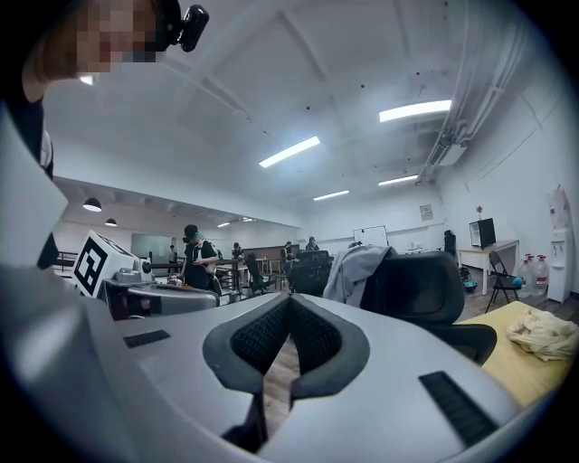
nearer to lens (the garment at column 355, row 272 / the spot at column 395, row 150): The garment at column 355, row 272
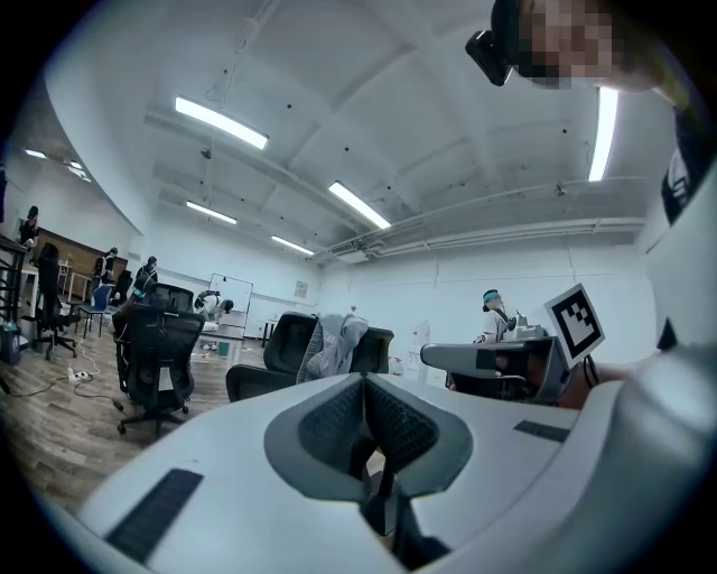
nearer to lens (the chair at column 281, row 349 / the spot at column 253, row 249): The chair at column 281, row 349
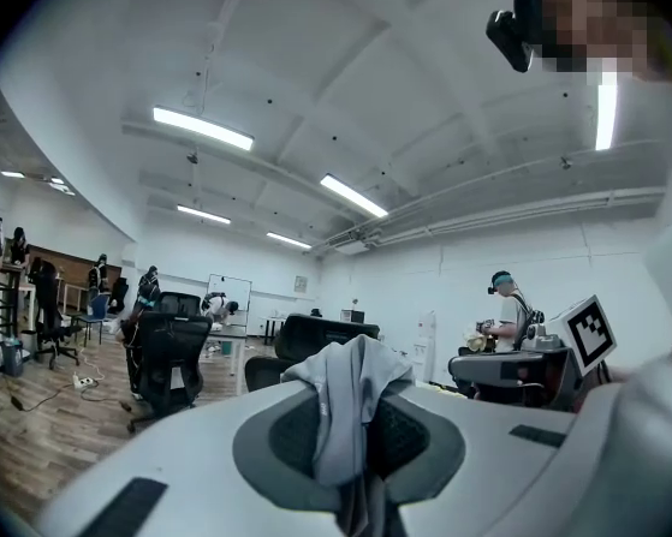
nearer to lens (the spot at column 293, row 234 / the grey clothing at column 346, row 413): The grey clothing at column 346, row 413
